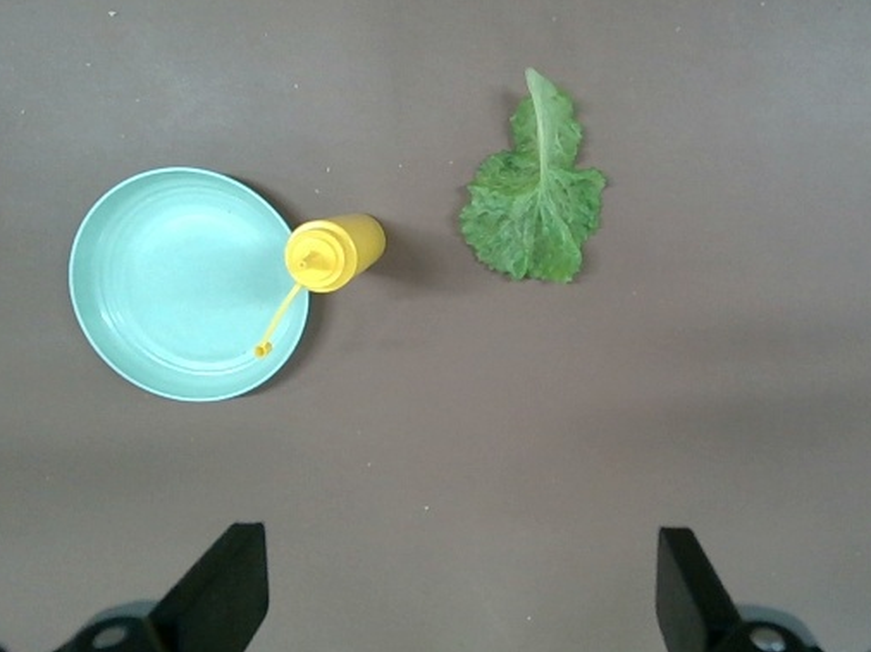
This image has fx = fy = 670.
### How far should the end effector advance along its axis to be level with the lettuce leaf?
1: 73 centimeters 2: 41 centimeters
2

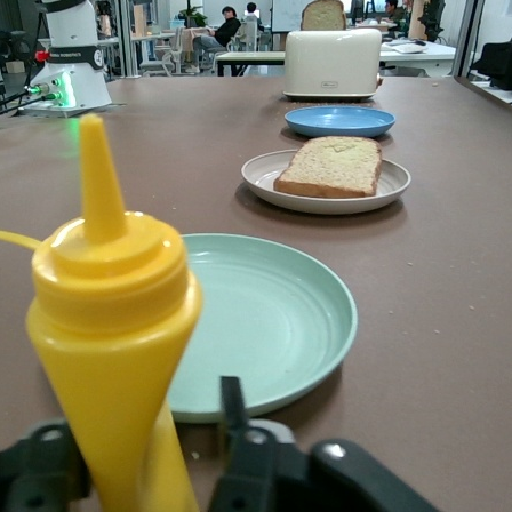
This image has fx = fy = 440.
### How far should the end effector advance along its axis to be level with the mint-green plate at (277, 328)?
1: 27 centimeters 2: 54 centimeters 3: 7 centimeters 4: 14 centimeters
4

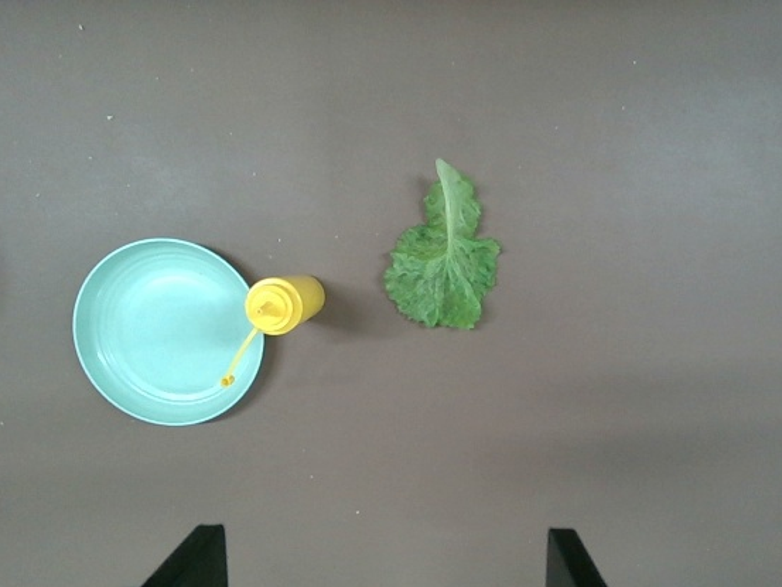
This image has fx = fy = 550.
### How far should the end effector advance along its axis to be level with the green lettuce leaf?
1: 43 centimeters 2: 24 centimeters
1

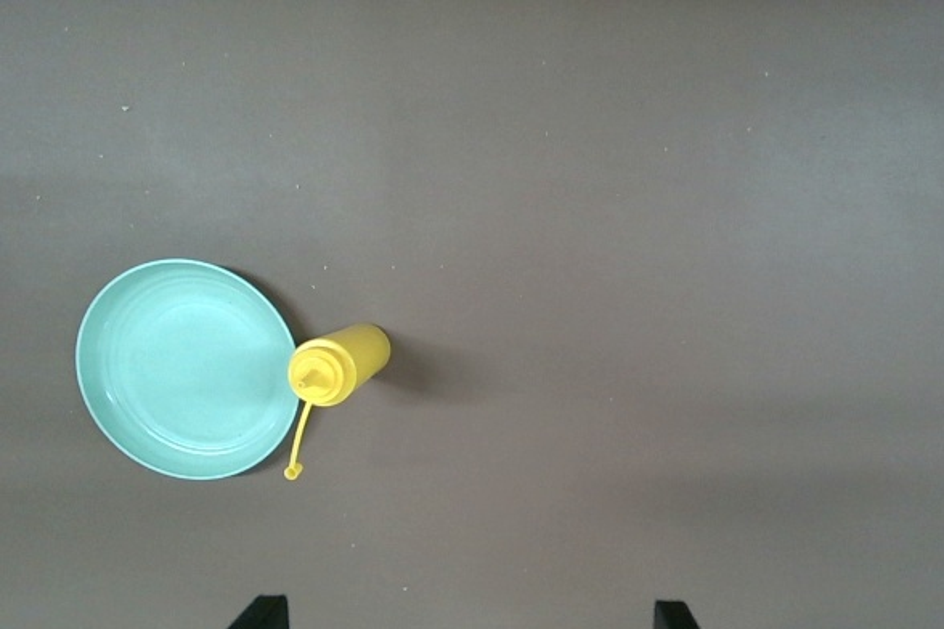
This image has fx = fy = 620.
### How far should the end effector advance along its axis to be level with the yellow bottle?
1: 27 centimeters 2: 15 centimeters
1

